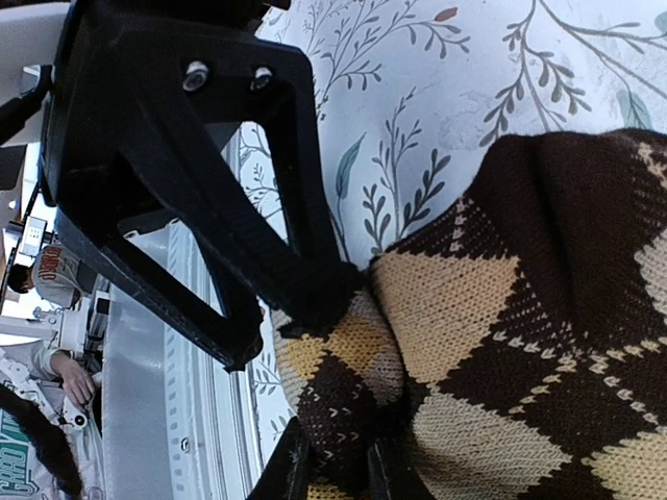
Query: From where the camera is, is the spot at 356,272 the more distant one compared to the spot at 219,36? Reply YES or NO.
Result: YES
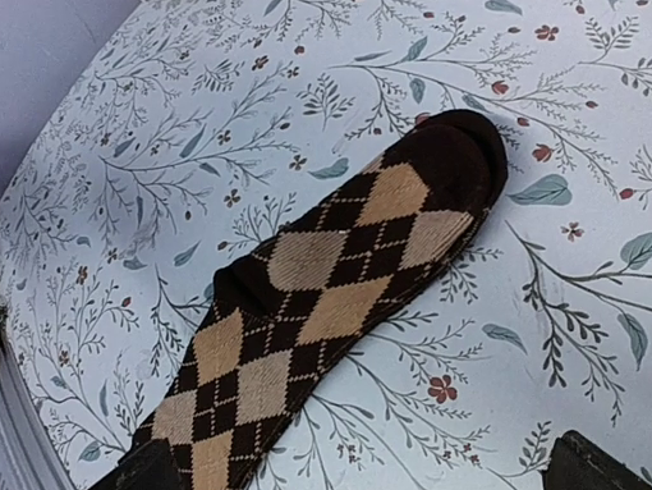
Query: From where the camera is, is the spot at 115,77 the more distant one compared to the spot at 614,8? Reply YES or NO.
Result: YES
